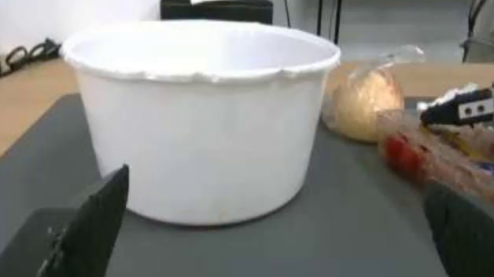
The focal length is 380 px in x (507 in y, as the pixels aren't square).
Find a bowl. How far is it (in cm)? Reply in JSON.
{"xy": [207, 118], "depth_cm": 25.6}
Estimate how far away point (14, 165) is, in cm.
37.3
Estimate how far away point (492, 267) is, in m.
0.094
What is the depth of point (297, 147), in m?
0.304
